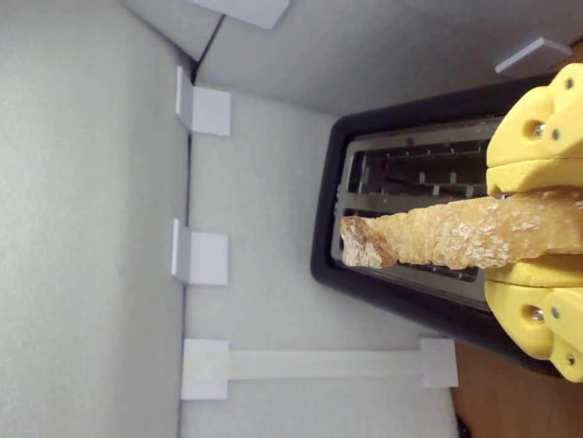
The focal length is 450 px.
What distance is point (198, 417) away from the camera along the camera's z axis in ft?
1.89

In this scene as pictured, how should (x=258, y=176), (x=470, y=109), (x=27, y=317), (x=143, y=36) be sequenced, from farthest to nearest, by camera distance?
1. (x=258, y=176)
2. (x=143, y=36)
3. (x=470, y=109)
4. (x=27, y=317)

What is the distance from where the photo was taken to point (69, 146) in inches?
17.22

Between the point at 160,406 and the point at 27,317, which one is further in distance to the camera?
the point at 160,406

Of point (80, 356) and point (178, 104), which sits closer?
point (80, 356)

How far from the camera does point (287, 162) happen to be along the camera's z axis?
738mm

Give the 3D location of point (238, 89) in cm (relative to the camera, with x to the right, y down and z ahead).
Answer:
(-8.5, -20.8, 72.0)

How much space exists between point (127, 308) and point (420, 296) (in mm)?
311

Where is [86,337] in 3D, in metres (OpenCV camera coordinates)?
(-0.196, 0.114, 0.412)

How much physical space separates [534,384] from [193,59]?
0.68 meters

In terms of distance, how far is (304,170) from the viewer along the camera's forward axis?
0.75 metres

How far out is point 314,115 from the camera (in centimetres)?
78.5

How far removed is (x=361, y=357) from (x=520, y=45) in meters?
0.50

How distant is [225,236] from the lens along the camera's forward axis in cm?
65.6

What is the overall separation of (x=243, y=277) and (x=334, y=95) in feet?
1.10

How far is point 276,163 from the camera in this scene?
728 millimetres

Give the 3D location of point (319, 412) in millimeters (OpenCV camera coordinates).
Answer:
(40, 281, 658)

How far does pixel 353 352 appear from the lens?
715mm

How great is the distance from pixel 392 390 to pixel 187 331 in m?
0.35

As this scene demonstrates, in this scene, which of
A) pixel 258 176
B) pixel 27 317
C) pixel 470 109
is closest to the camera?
pixel 27 317

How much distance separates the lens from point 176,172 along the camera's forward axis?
60.7 centimetres

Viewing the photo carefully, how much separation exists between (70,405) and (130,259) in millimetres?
159

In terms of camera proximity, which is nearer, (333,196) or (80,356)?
(80,356)
